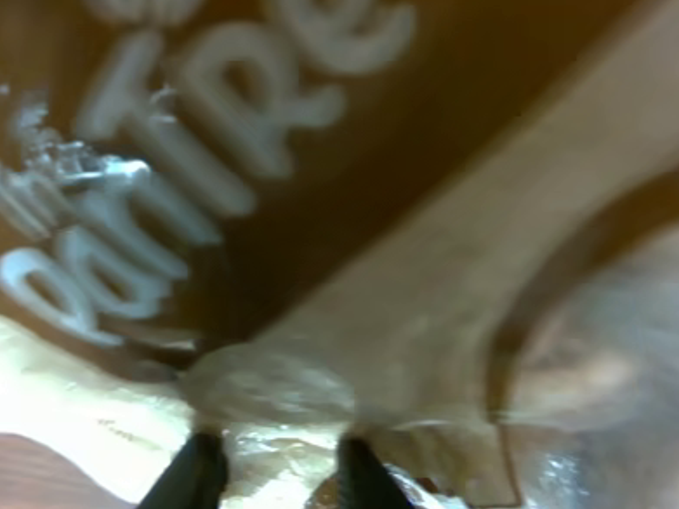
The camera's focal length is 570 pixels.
- What's the depth to the point at (381, 381), in metres? Tell me briefly.
- Close to 0.090 m.
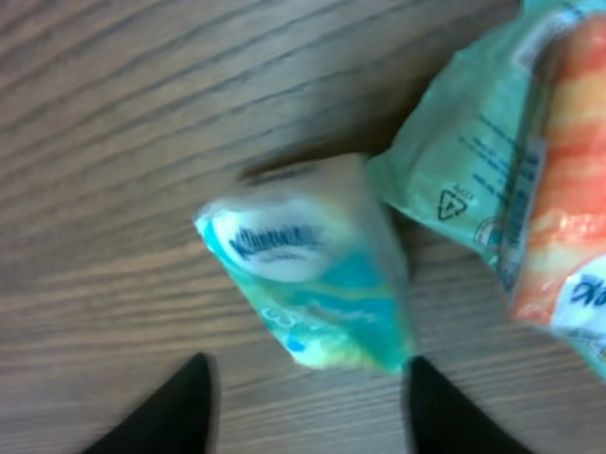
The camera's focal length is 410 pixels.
- What's the depth to the point at (475, 275), in metres? Tell me briefly.
- Close to 0.157 m.
